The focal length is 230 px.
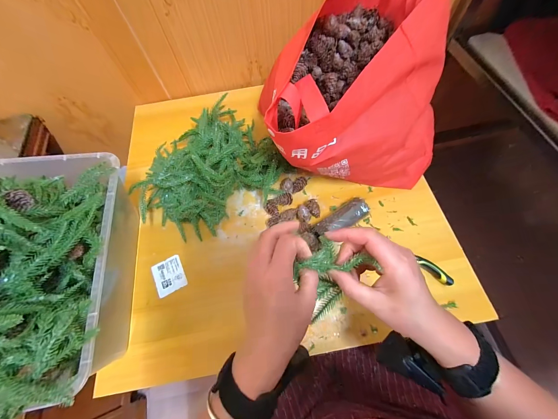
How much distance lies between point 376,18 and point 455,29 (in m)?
0.301

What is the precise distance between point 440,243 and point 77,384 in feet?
1.722

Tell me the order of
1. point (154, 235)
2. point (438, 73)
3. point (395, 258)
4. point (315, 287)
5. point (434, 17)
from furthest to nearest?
point (154, 235), point (438, 73), point (434, 17), point (315, 287), point (395, 258)

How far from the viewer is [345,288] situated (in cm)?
23.0

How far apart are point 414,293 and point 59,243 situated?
38.1 cm

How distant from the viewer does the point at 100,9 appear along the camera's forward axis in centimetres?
42.8

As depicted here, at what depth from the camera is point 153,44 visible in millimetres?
497

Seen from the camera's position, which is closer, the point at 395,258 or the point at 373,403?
the point at 395,258

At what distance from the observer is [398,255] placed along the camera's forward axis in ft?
0.683

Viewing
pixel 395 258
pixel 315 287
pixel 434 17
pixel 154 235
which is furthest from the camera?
pixel 154 235

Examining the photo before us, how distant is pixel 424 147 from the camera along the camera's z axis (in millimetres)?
407

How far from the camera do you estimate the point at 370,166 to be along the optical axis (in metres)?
0.391

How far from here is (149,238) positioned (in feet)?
1.414

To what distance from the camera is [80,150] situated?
0.701 metres

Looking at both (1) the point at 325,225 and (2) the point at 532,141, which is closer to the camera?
(1) the point at 325,225

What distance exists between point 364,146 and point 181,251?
1.163 feet

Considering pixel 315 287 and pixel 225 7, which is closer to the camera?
pixel 315 287

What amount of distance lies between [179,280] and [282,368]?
10.04 inches

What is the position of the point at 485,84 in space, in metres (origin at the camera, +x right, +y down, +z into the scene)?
(0.476, -0.287, 0.542)

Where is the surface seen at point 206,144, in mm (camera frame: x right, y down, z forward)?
(-140, -126, 456)

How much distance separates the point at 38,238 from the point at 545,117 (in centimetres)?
81.9

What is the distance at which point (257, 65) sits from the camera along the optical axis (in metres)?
0.579

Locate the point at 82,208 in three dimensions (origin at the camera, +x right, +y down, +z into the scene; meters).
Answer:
(-0.243, -0.002, 0.291)
